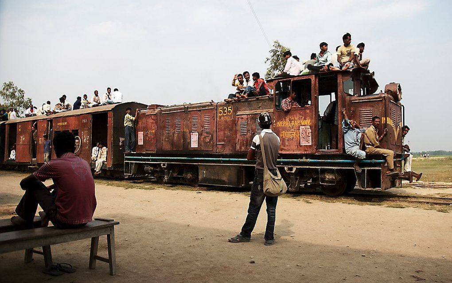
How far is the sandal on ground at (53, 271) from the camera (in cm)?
408.2
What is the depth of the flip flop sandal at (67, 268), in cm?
417.4
